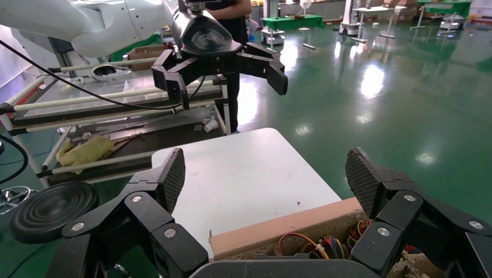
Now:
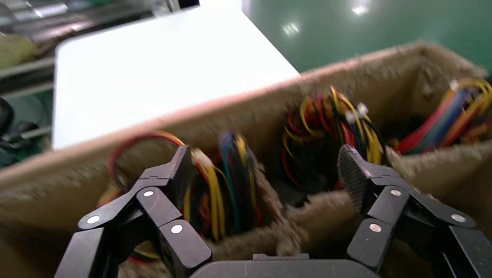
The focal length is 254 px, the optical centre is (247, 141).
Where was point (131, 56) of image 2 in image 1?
[208, 166]
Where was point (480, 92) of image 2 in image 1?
hidden
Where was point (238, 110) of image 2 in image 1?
[327, 225]
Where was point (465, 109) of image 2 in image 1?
hidden
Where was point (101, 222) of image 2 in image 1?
on the gripper
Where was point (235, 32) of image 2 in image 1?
[281, 153]
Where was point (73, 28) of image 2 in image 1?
[142, 131]
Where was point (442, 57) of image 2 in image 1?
hidden
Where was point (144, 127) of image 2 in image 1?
[285, 230]
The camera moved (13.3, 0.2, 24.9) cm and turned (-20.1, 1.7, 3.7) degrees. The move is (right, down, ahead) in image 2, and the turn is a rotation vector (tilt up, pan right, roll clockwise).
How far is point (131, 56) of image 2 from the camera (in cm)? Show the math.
Same point in image 1: (208, 166)
Lens distortion: small
Without the rotation = (208, 166) rotated by (20.1, -1.7, -3.7) degrees = (198, 78)
Disparity in x = 198 − 131 = 67 px
Pixels from centre = 198 − 247 = -49 px
Depth = (focal length × move right − pixels from centre × move ahead) ÷ disparity = (254 × 13.3 − (-49) × 24.9) ÷ 67 = (3378.2 − (-1220.1)) ÷ 67 = 4598.3 ÷ 67 = 68.6 cm
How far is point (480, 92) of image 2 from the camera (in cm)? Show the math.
Same point in image 1: hidden, so can't triangulate
Depth ≈ 18.1 cm
